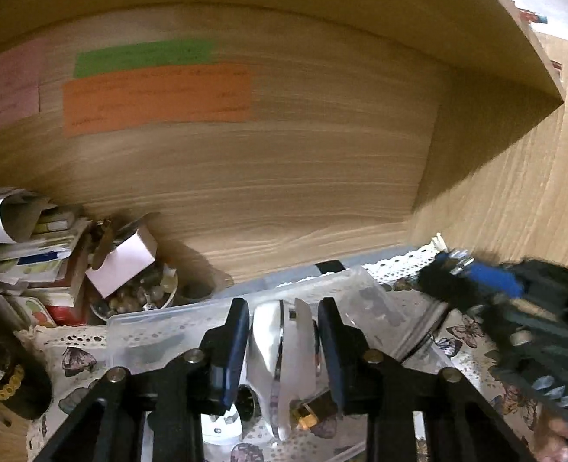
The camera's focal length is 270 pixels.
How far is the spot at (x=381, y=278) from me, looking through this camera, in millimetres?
371 mm
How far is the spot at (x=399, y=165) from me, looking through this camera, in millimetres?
391 mm
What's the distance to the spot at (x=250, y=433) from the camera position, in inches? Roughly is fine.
7 in
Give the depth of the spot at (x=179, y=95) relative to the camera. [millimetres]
230 mm
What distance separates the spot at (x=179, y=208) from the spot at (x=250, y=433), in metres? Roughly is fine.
0.25 m
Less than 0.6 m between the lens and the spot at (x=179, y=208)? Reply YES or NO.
YES
